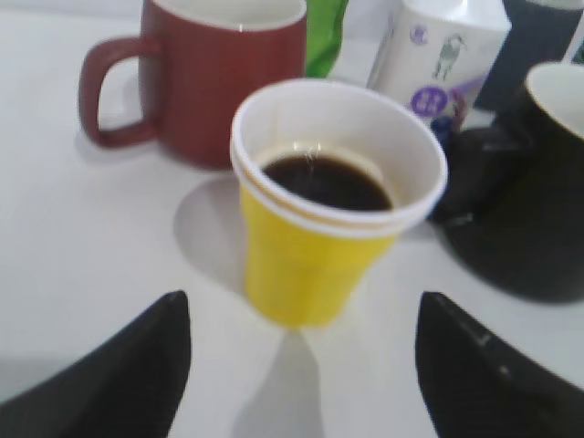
The spot at x=537, y=234 has a depth from the camera of 19.7 cm.
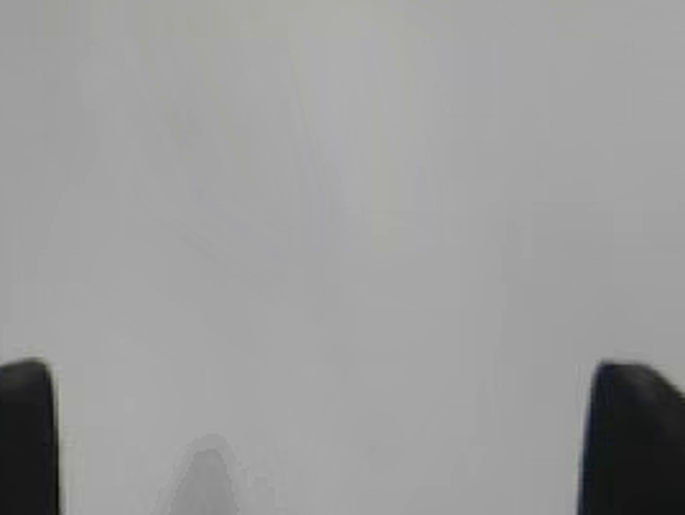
The spot at x=625, y=179 has a depth from the camera of 31.8 cm.
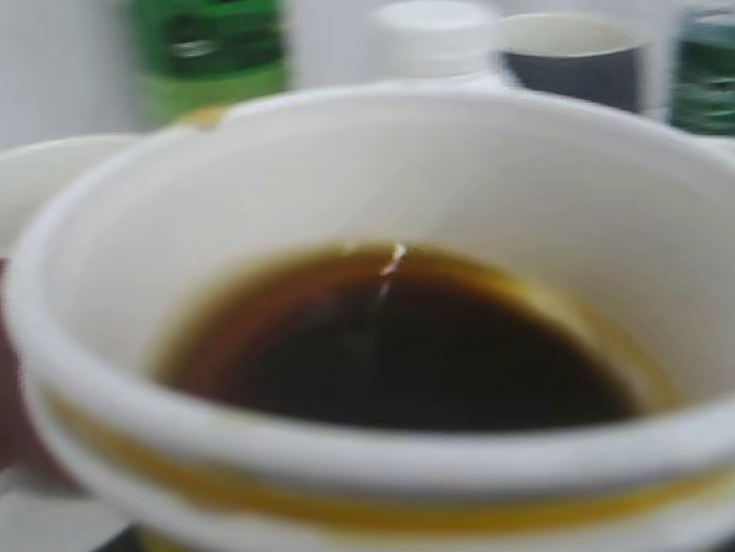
The spot at x=723, y=41 has a depth from the camera of 33.0 cm.
